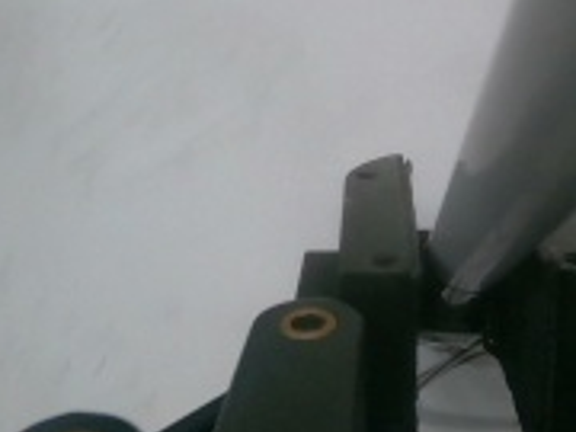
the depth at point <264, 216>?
Approx. 16.0 cm

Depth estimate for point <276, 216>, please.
Approx. 15.8 cm

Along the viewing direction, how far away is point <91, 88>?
Approx. 20.3 cm

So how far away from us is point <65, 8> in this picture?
Approx. 22.0 cm

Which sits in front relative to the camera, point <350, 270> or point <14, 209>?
Point <350, 270>

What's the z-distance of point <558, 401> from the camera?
Approx. 7.6 cm

